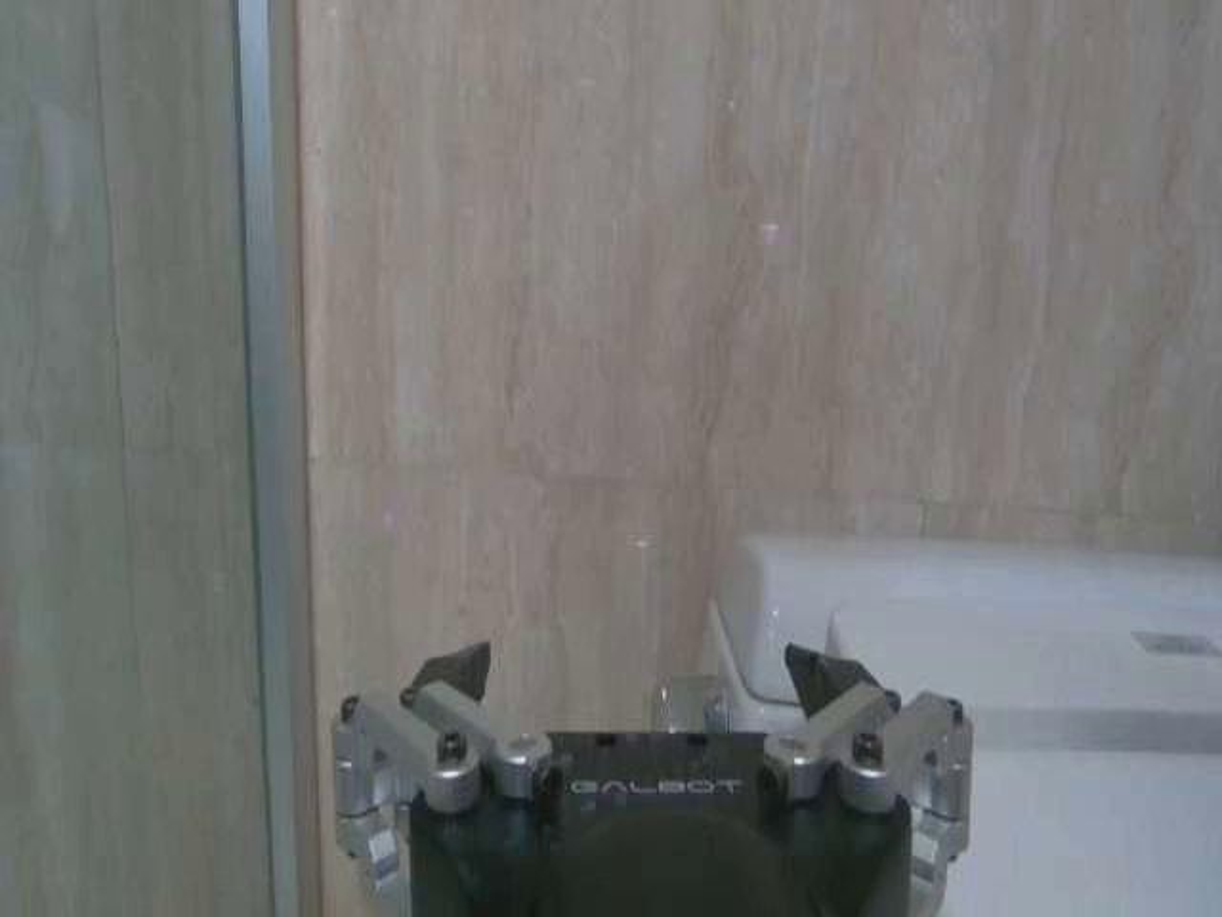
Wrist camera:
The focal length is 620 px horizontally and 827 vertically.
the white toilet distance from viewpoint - 32.3 centimeters.
